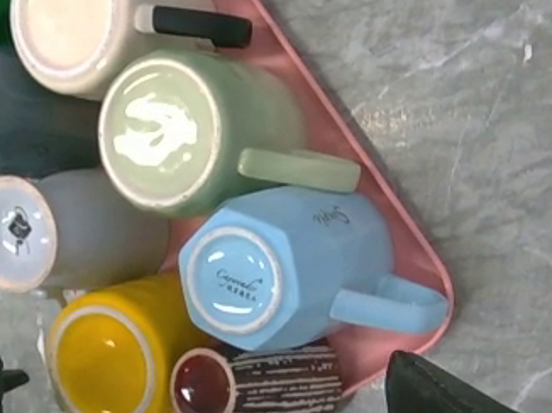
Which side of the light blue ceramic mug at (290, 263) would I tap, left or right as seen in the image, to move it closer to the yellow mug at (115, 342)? right
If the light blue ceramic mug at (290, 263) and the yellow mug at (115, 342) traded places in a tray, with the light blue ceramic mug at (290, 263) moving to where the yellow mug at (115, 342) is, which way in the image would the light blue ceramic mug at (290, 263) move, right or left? left
